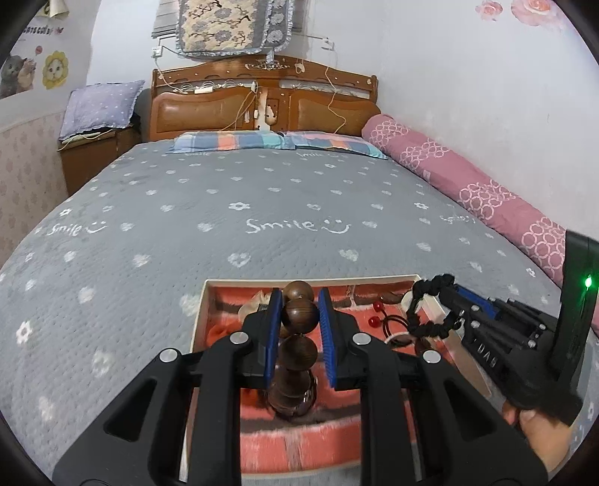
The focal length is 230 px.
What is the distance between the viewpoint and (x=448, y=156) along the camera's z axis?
992 mm

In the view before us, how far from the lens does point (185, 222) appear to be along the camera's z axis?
1.559ft

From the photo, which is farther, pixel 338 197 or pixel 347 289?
pixel 338 197

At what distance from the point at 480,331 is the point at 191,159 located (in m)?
1.109

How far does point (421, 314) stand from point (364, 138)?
1.516 meters

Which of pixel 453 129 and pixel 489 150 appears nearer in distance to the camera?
pixel 489 150

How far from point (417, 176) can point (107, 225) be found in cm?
133.0

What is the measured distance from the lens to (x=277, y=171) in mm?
863

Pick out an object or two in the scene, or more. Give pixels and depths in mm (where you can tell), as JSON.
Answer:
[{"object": "white tray", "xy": [198, 318], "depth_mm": 237}, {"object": "brown wooden bead bracelet", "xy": [298, 349]}]

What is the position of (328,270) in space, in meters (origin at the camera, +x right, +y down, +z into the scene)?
(0.049, 0.055, 0.388)

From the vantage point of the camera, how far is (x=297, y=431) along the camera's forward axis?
167 millimetres

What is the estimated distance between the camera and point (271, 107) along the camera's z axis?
144.1 centimetres

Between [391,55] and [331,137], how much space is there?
98.9cm

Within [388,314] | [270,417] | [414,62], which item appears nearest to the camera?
[270,417]

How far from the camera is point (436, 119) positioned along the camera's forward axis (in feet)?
3.620

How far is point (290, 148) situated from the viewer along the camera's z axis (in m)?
1.213

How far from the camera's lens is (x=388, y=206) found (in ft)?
2.219

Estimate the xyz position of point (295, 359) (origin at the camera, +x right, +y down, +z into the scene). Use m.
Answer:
(-0.002, 0.058, 0.101)
